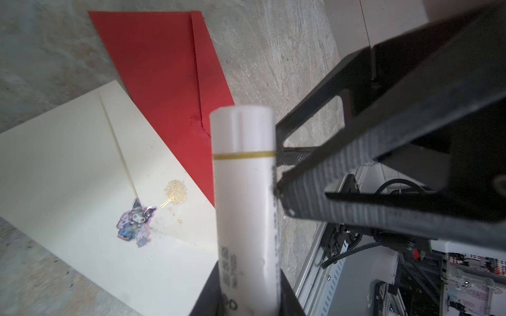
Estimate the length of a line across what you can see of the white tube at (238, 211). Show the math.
Physical span ≈ 2.1 cm
Opposite edges: (216, 212), (276, 210)
Apparent span = √((276 - 216)² + (212 - 210)²) = 60 px
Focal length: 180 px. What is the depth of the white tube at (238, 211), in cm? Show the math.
Distance = focal length × physical span / apparent span = 180 × 2.1 / 60 = 6.3 cm
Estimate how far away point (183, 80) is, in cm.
18.9
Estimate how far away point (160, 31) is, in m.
0.18
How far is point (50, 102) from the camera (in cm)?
13.0
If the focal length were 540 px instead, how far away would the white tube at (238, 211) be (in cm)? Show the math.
Distance = focal length × physical span / apparent span = 540 × 2.1 / 60 = 18.9 cm
